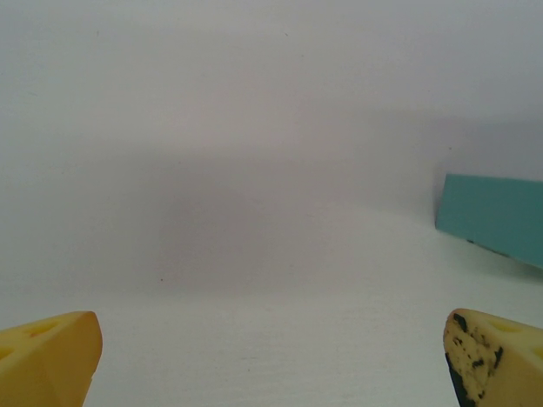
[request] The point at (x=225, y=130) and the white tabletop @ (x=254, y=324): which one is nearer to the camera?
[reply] The white tabletop @ (x=254, y=324).
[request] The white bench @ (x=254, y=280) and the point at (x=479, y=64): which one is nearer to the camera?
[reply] The white bench @ (x=254, y=280).
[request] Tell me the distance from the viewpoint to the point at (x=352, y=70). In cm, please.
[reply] 27.9 centimetres.
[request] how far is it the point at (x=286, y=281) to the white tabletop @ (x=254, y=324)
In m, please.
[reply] 0.032 metres.
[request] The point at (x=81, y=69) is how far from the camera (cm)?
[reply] 23.4 centimetres.
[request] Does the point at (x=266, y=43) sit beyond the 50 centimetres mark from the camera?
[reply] No.
